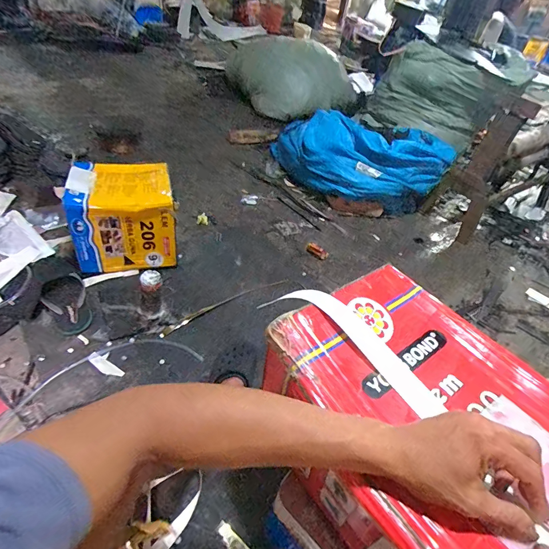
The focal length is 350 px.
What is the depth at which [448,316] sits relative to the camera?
1.555 ft

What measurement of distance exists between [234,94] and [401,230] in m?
1.339

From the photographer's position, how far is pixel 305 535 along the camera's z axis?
0.632 m

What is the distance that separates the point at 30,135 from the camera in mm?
1208

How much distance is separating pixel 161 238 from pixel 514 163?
1270mm

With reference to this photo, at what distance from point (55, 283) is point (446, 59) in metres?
1.593

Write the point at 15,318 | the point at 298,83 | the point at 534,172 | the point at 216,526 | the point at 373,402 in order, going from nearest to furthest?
the point at 373,402, the point at 216,526, the point at 15,318, the point at 534,172, the point at 298,83

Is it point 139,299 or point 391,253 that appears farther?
point 391,253

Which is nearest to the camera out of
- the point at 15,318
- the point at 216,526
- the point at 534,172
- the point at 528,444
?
the point at 528,444

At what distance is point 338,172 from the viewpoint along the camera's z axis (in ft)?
4.362

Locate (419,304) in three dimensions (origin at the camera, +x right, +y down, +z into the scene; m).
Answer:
(0.200, 0.041, 0.483)

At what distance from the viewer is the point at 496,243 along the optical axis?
1383 millimetres

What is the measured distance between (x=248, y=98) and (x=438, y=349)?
197.1 cm

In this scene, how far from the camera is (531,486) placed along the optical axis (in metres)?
0.288

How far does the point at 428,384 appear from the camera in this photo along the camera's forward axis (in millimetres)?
408

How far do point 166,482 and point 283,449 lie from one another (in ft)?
1.598

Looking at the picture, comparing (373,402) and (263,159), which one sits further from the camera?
(263,159)

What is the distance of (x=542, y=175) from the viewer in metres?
1.546

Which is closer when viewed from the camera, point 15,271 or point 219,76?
point 15,271

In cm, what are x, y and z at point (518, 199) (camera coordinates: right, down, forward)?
(112.7, -34.7, 161.5)

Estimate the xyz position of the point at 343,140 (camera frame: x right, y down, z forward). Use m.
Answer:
(0.249, -0.482, 1.264)

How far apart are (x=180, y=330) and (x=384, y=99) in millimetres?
1406

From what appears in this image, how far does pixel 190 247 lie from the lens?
3.685ft
